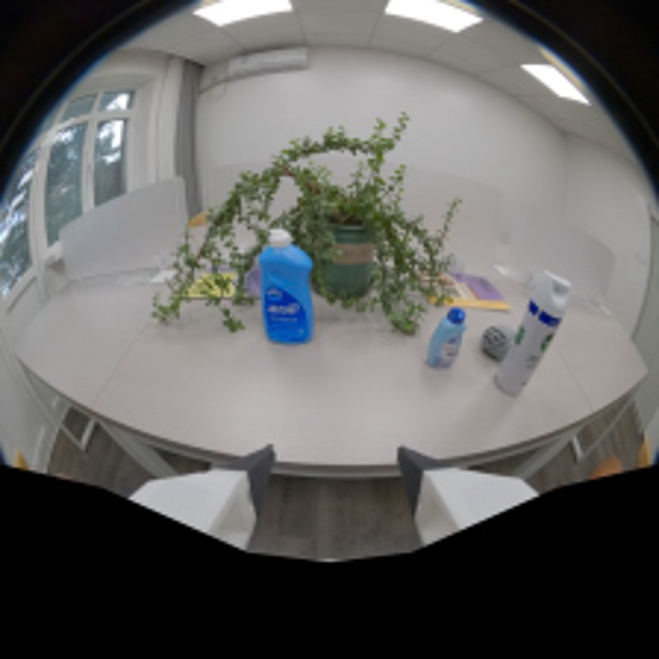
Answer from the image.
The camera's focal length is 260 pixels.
<question>Please identify which of the blue bottle at column 286, row 304 and the potted plant at column 366, row 251 is nearest the camera.</question>
<answer>The blue bottle, I think.</answer>
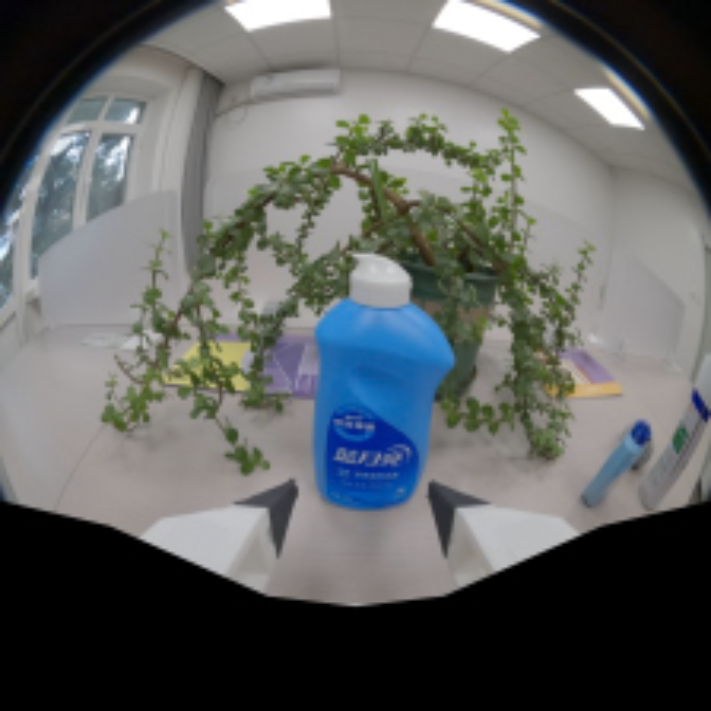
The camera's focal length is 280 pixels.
<question>Please identify which of the potted plant at column 452, row 277 and the blue bottle at column 382, row 360 is nearest the camera.</question>
<answer>The blue bottle, I think.</answer>
